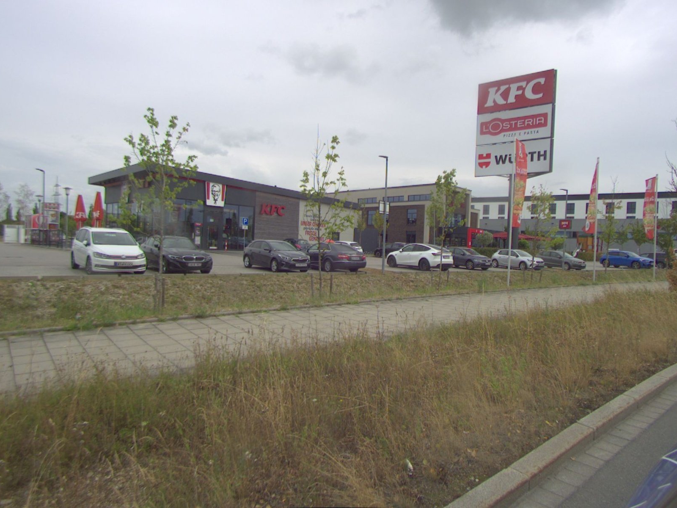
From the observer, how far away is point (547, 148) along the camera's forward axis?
4414 centimetres

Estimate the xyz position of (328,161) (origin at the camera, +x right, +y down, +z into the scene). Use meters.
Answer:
(-0.34, -2.94, 13.85)

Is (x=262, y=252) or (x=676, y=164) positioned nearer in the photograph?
(x=676, y=164)

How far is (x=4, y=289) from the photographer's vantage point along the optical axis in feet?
38.0

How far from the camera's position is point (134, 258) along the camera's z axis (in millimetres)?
14791

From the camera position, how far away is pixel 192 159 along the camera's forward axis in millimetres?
10965

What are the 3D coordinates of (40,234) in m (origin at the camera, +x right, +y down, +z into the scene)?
(-23.58, -1.47, 33.27)

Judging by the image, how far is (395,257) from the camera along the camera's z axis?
2711cm

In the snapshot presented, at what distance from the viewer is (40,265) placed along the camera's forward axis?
16.8m

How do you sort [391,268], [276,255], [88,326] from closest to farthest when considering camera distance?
1. [88,326]
2. [276,255]
3. [391,268]

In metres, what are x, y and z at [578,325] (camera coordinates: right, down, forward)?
(4.04, 1.16, 7.09)

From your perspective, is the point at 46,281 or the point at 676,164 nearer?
the point at 676,164

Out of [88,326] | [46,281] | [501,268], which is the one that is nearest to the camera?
[88,326]

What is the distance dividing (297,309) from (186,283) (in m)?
7.96

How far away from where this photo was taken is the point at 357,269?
21.9m

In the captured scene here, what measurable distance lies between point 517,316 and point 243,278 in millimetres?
10966

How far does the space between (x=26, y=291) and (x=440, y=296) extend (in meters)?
11.2

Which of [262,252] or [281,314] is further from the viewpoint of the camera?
[262,252]

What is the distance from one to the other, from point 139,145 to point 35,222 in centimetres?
3380

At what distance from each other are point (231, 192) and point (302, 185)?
25483 millimetres

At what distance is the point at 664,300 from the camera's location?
954cm

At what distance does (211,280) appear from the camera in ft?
50.6

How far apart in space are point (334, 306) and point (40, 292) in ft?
29.6
